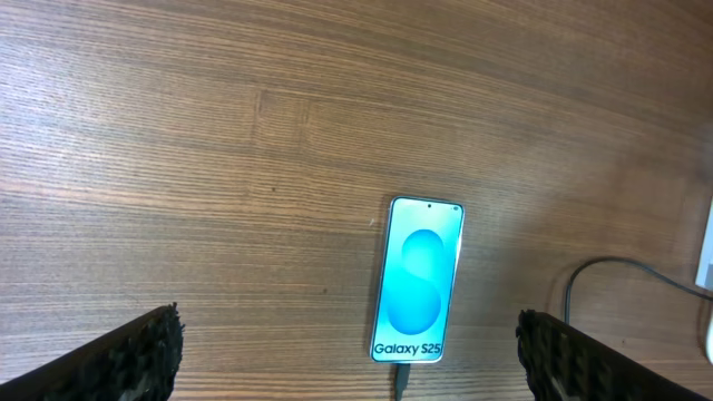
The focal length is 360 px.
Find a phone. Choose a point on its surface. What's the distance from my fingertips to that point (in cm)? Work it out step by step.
Where the fingertips would meet: pixel (353, 329), depth ≈ 9.5 cm
Phone: pixel (425, 228), depth ≈ 31.3 cm
Forward = object depth − fingertip depth = 31.3 − 9.5 = 21.8 cm
Right of the fingertips ≈ 6.0 cm
Down from the fingertips ≈ -1.0 cm
Distance = √(forward² + right² + down²) = √(21.8² + 6.0² + (-1.0)²) = 22.6 cm
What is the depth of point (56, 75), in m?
0.236
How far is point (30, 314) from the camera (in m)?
0.243
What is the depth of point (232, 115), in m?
0.269
